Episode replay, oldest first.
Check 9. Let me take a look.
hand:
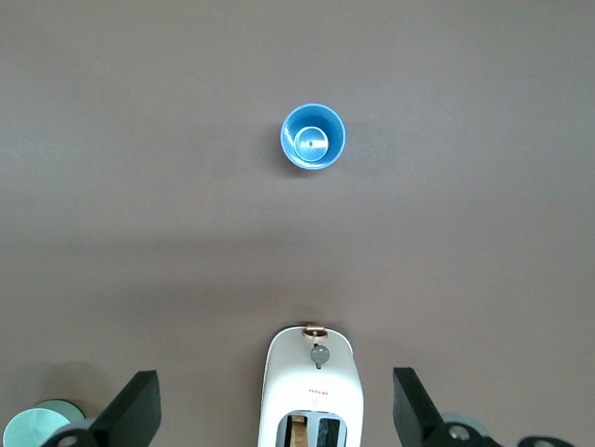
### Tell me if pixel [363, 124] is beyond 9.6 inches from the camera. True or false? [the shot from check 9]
true

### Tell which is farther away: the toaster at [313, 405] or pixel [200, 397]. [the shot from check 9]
pixel [200, 397]

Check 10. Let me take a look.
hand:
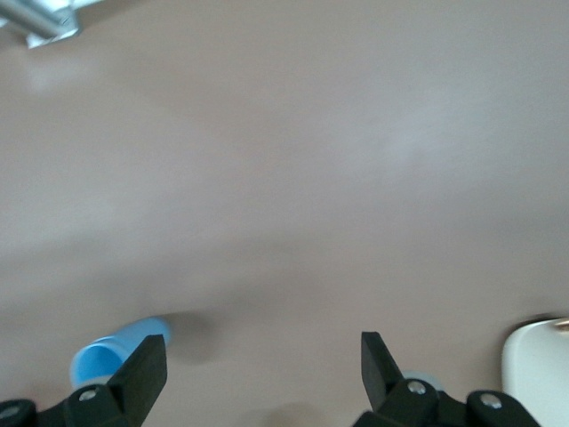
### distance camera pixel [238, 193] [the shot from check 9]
about 24.4 inches

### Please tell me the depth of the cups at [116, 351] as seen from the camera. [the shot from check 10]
about 17.1 inches

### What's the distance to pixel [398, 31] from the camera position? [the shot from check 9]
about 23.2 inches

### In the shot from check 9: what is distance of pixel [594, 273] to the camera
about 24.7 inches

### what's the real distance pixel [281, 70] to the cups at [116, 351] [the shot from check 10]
about 17.3 inches

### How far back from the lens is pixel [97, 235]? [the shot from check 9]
about 24.8 inches

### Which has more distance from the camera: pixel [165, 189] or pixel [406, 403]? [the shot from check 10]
pixel [165, 189]

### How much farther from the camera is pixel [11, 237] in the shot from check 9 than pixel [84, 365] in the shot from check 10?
7.7 inches

